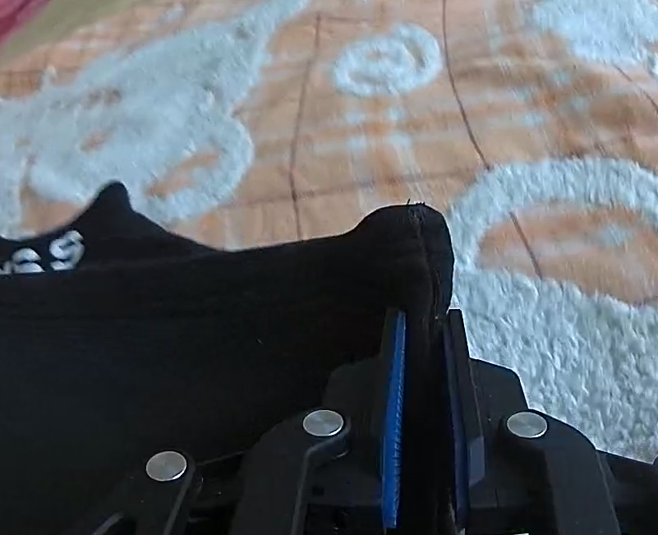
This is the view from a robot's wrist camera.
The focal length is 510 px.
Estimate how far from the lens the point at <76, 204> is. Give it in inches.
10.4
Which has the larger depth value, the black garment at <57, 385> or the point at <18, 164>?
point at <18, 164>
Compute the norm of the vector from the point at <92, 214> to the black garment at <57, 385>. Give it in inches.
3.5
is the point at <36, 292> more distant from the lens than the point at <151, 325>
Yes.
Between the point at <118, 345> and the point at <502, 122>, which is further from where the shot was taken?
point at <502, 122>
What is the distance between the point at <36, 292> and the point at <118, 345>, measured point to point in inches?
2.5
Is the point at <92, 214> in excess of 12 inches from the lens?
No.
